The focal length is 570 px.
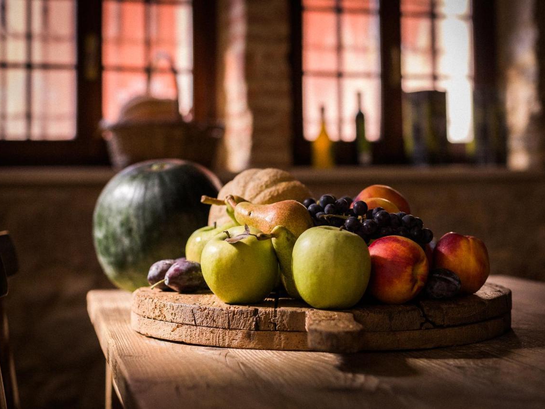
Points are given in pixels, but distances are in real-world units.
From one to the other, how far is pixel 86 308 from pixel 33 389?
1.34 feet

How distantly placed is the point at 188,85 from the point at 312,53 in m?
0.73

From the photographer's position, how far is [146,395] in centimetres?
62

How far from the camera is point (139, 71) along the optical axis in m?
3.01

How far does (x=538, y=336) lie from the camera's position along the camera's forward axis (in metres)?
0.89

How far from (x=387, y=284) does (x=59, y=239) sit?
205 centimetres

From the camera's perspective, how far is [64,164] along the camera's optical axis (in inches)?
114

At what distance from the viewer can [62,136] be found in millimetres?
2930

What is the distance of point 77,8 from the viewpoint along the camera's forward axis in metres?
2.91

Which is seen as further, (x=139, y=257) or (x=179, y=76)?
(x=179, y=76)

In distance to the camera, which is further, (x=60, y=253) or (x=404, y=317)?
(x=60, y=253)

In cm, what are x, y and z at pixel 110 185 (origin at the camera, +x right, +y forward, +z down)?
(-41, 145, -5)

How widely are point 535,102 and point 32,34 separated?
2721 millimetres

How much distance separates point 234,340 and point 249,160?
2060mm

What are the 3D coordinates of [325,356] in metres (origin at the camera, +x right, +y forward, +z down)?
(0.07, 0.78, 0.21)

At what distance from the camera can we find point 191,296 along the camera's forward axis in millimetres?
939

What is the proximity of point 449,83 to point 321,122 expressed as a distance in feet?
3.12

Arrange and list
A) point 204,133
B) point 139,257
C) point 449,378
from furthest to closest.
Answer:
point 204,133, point 139,257, point 449,378

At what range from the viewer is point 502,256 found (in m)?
3.11

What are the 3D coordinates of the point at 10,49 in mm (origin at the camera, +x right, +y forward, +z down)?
(-1307, 2842, -774)

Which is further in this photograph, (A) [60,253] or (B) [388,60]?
(B) [388,60]

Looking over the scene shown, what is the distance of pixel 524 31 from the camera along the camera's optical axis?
3243mm

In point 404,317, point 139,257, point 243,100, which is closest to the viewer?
point 404,317
